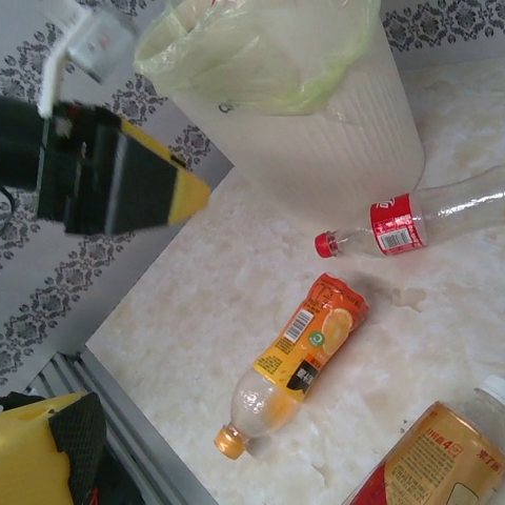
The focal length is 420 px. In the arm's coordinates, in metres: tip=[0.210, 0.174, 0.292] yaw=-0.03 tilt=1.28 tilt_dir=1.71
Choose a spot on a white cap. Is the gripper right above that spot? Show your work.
White cap: at (501, 391)
Going straight down, the gripper lands: below the image
Offset right in the image: about 0.031 m
Offset up in the image: about 0.100 m
Image right, in the arm's axes = (cos(yaw), sin(yaw)) = (cos(-0.03), sin(-0.03)) = (1.000, -0.030)
Image up, in the arm's axes = (-sin(yaw), cos(yaw)) = (0.030, 1.000)
Move = offset right * image right + offset up * image up = 0.031 * (1.000, -0.030) + 0.100 * (0.030, 1.000) = (0.034, 0.099) m
Goal = tip + move = (0.210, 0.174) + (0.034, 0.099) = (0.244, 0.273) m
Distance to move = sqrt(0.034^2 + 0.099^2) = 0.105 m
Lined up (within 0.02 m)? 0.105 >= 0.02, so no
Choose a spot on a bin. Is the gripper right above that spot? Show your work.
Bin: at (326, 137)
Going straight down, the gripper lands: below the image
Offset right in the image: about -0.041 m
Offset up in the image: about 0.350 m
Image right, in the arm's axes = (cos(yaw), sin(yaw)) = (cos(-0.03), sin(-0.03)) = (1.000, -0.030)
Image up, in the arm's axes = (-sin(yaw), cos(yaw)) = (0.030, 1.000)
Move = offset right * image right + offset up * image up = -0.041 * (1.000, -0.030) + 0.350 * (0.030, 1.000) = (-0.031, 0.351) m
Goal = tip + move = (0.210, 0.174) + (-0.031, 0.351) = (0.179, 0.525) m
Distance to move = sqrt((-0.031)^2 + 0.351^2) = 0.352 m
Lined up (within 0.02 m)? 0.352 >= 0.02, so no
